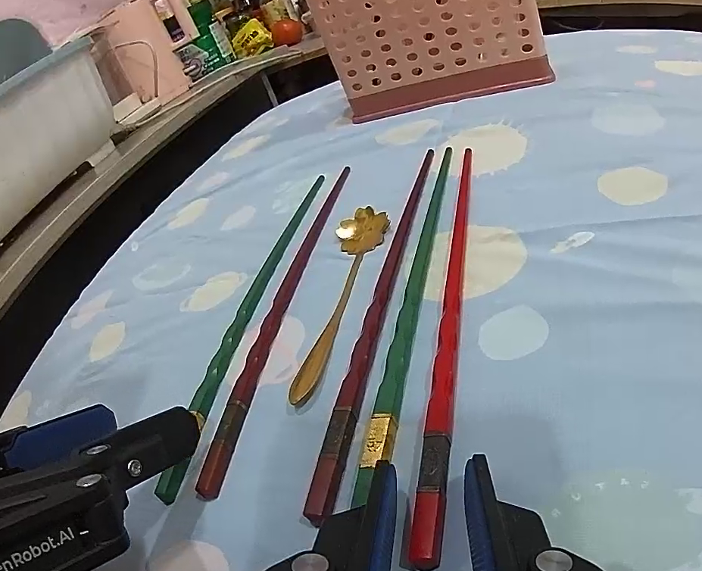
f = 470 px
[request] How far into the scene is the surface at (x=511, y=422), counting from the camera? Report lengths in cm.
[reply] About 12.8 centimeters.
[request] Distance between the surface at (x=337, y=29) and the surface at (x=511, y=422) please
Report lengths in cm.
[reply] Roughly 36.5 centimeters.
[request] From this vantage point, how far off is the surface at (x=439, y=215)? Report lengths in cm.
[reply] The surface at (x=439, y=215) sits about 23.2 centimeters away.
